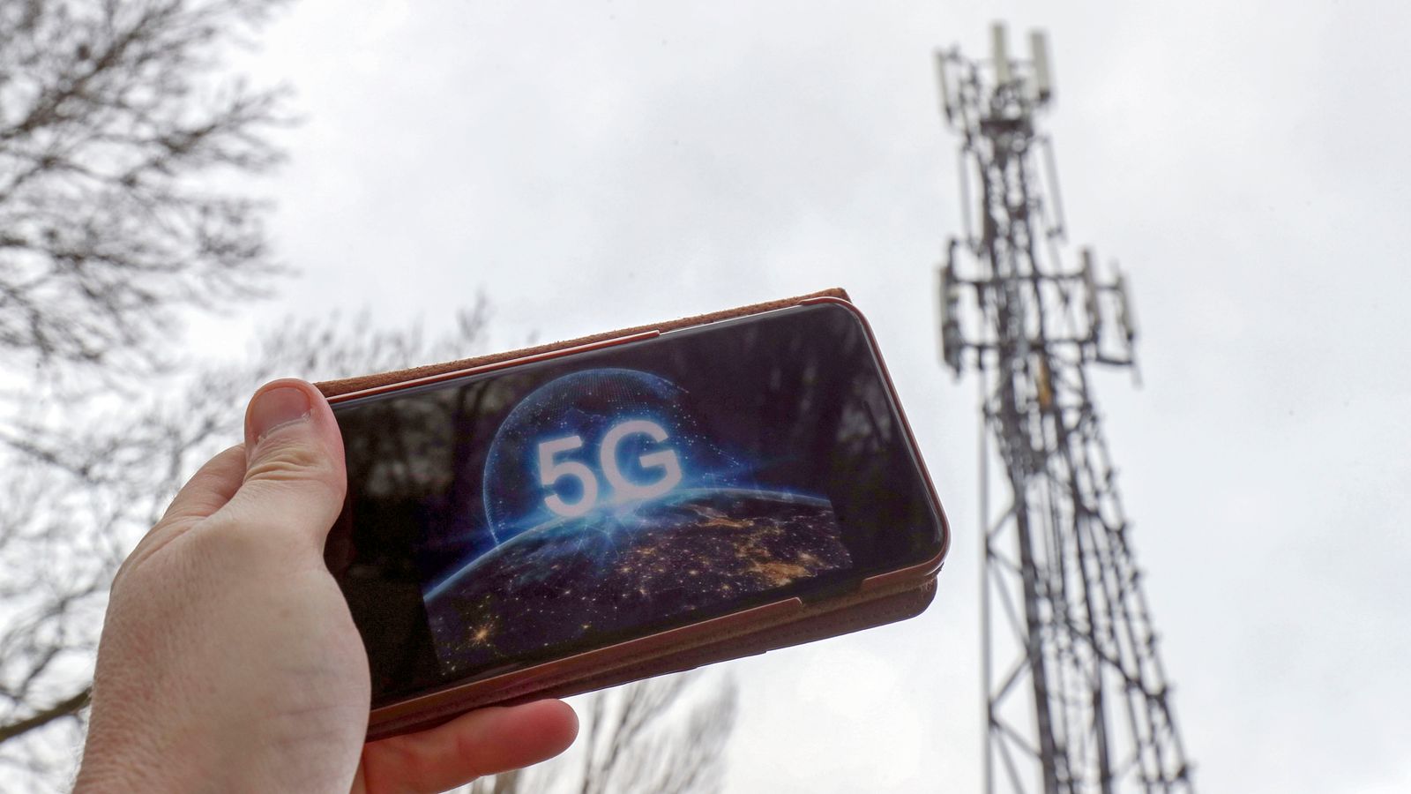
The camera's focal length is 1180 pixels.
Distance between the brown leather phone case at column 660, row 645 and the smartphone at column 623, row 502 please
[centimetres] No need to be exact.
about 3 centimetres
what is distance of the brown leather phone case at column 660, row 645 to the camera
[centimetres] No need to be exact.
about 28 centimetres
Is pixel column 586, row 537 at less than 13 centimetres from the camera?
nope
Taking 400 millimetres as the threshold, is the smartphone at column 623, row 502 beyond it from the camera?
nope
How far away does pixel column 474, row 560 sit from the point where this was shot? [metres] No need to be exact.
about 0.28 metres
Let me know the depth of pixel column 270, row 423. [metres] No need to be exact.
about 0.28 metres
